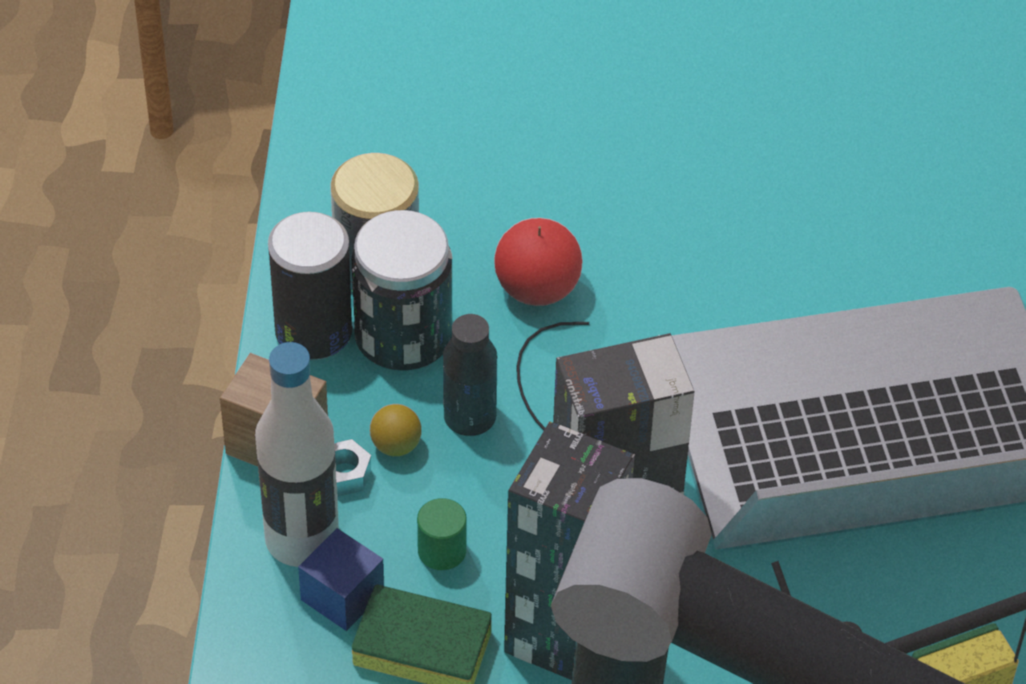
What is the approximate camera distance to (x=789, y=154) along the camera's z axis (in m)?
2.57

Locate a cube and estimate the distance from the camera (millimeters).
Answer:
[340, 578], 2222 millimeters

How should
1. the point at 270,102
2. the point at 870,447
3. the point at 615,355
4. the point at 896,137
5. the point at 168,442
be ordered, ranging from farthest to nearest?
the point at 270,102
the point at 168,442
the point at 896,137
the point at 870,447
the point at 615,355

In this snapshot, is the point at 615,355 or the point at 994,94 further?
the point at 994,94

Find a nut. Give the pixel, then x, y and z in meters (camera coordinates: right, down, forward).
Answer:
[356,459], at (-0.128, 0.096, 2.338)

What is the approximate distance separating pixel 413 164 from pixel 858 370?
44.9cm

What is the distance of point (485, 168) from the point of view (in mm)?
2556

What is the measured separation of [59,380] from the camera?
3.16m

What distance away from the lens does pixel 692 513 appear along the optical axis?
160.9cm

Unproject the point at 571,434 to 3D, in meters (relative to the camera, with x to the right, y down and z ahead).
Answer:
(0.043, 0.068, 2.100)

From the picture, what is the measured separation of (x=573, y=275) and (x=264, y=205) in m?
0.30

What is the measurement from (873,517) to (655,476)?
6.99 inches

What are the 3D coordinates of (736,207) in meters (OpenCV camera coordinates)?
(0.198, -0.120, 2.533)

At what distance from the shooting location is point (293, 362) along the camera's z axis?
2121 mm

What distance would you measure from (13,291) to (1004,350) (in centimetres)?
128.3

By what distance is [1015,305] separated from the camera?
2.45 meters

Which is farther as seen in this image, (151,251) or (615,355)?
(151,251)

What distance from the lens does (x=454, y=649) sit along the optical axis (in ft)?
7.24

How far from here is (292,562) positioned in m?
2.28
